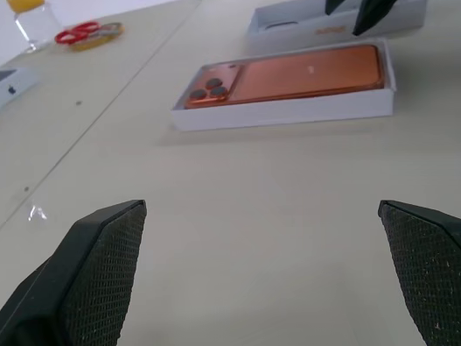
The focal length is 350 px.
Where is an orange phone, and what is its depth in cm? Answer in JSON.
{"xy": [351, 69], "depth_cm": 26.5}
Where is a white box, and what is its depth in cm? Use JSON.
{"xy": [374, 102], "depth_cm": 24.0}
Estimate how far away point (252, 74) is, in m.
0.303
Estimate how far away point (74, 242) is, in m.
0.070
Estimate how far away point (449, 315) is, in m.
0.071
